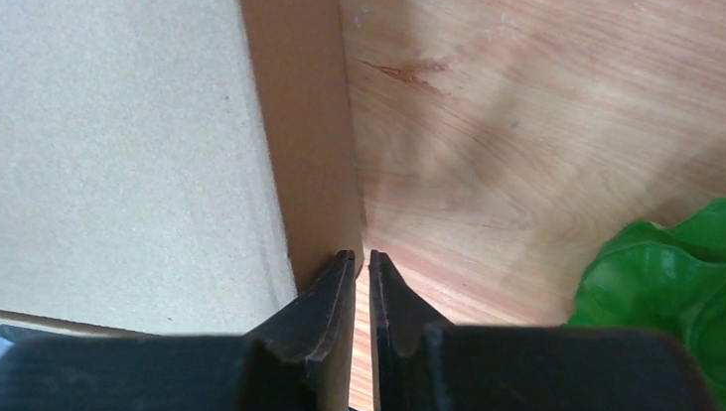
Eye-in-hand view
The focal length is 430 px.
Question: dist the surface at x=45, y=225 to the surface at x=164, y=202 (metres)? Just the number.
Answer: 0.058

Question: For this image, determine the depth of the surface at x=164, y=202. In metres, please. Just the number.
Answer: 0.129

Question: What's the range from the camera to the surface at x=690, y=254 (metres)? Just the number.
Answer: 0.129

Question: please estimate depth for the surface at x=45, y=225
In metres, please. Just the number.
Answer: 0.150

